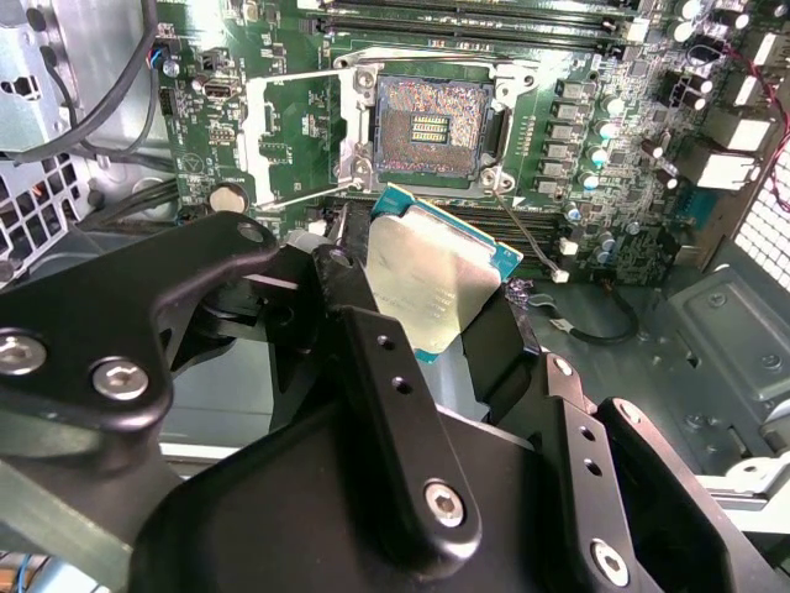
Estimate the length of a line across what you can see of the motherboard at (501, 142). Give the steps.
Physical size: about 30.7 cm
Edges: (170, 142), (767, 142)
Size in the image = 767 - 170 = 597 px
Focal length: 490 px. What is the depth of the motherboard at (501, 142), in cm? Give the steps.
Distance from the camera = focal length * physical size / size in the image = 490 * 30.7 / 597 = 25.2 cm
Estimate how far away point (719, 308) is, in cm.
23.9
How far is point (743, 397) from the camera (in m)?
0.207
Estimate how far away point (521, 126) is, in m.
0.259
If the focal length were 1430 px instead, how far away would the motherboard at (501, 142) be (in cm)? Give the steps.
Distance from the camera = focal length * physical size / size in the image = 1430 * 30.7 / 597 = 73.5 cm
